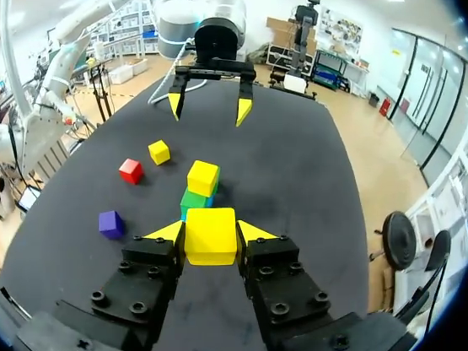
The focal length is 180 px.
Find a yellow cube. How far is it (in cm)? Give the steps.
Location: (203, 175)
Opposite edges: (197, 193), (207, 163)
Apparent size = sqrt((207 - 197)^2 + (193 - 163)^2) = 32 px
Physical size ≈ 4.1 cm
Depth = focal length * physical size / apparent size = 180 * 4.1 / 32 = 23.1 cm
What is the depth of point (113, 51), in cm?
373.2
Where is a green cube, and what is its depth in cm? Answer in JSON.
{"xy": [191, 200], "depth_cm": 22.0}
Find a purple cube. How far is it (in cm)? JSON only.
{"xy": [111, 224], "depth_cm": 21.0}
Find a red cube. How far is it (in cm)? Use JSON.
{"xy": [131, 172], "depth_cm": 28.1}
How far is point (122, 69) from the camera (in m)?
2.527
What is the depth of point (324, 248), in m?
0.225
